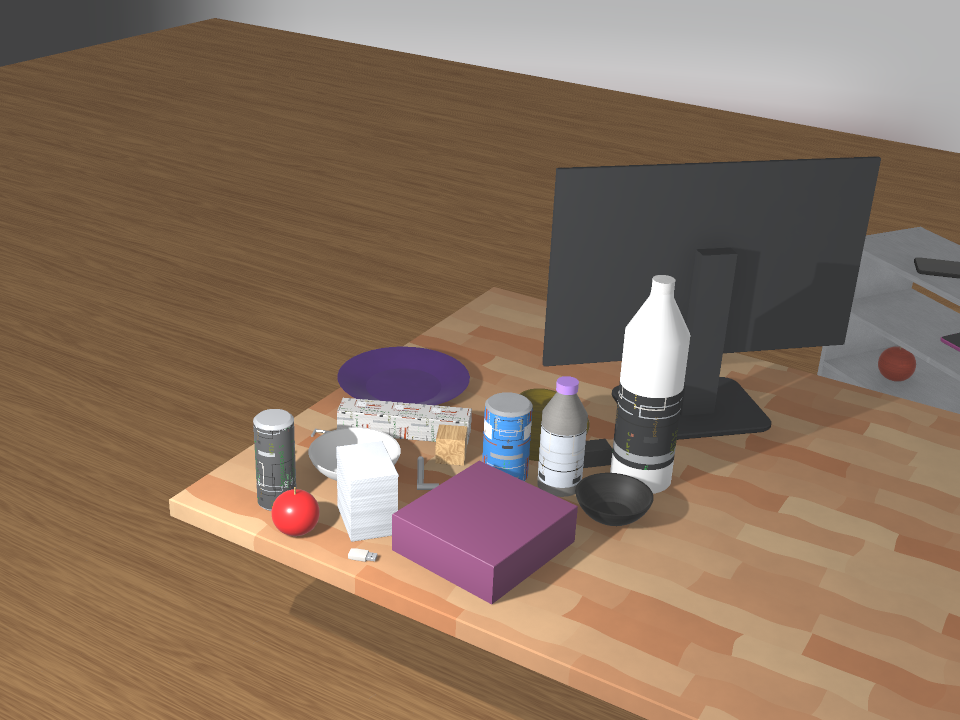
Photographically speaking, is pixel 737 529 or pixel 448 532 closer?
pixel 448 532

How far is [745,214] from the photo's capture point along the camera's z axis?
5.847 ft

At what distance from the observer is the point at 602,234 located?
1.74 meters

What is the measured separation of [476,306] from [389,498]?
2.454 ft

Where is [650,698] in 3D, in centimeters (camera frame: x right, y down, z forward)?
(18.9, 37.5, 133.9)

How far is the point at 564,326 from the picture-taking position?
5.900 ft

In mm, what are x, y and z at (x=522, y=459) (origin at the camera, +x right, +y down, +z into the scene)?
(59, 139, 1689)

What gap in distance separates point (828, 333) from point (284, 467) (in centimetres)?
89.0

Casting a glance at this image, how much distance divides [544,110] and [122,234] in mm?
2414

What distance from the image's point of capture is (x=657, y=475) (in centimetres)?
169.4

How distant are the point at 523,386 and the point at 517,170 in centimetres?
319.6

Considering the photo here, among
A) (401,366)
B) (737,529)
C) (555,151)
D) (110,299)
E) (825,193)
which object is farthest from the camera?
(555,151)

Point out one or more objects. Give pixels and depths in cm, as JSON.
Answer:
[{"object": "hex key", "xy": [421, 476], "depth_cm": 170.8}, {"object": "bowl", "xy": [613, 498], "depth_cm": 167.9}]

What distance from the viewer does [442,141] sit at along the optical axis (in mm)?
5381

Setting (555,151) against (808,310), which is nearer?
(808,310)

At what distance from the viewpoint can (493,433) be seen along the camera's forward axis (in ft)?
5.47

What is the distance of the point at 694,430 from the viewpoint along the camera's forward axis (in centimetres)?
185.1

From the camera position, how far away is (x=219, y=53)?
6677 mm
